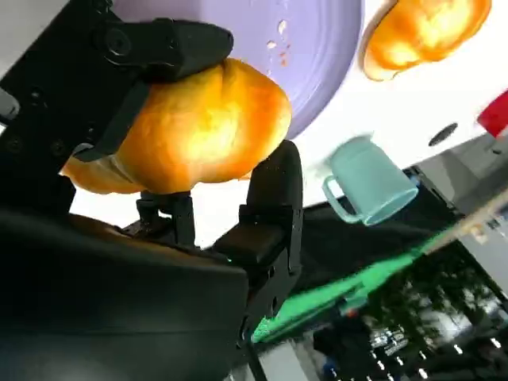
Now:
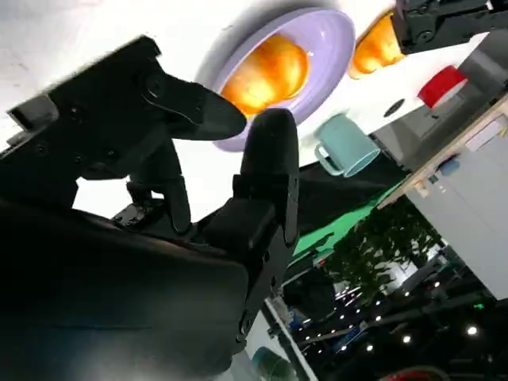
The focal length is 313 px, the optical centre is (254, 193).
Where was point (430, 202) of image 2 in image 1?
[489, 249]
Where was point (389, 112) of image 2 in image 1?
[436, 139]
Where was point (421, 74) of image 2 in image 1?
[482, 88]
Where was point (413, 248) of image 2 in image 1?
[468, 300]
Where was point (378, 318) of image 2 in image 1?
[422, 373]
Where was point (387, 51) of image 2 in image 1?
[429, 33]
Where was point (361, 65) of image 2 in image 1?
[384, 57]
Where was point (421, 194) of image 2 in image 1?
[477, 240]
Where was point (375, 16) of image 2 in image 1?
out of view
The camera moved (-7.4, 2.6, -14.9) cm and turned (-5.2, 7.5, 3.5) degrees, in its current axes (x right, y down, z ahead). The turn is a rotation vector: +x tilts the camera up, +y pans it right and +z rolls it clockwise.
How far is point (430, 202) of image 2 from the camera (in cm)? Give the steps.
Same point in image 1: (489, 249)
Lens distortion: small
With the camera's turn undone = (489, 249) rotated by (5.2, -7.5, -3.5) degrees = (430, 205)
Parallax in y = 205 - 202 = 3 px, too small to triangulate
Depth ≈ 233.4 cm
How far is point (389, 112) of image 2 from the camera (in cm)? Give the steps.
Same point in image 1: (436, 139)
Lens distortion: small
With the camera's turn undone = (436, 139) rotated by (5.2, -7.5, -3.5) degrees = (384, 104)
Parallax in y = 104 - 112 = -8 px, too small to triangulate
Depth ≈ 71.7 cm
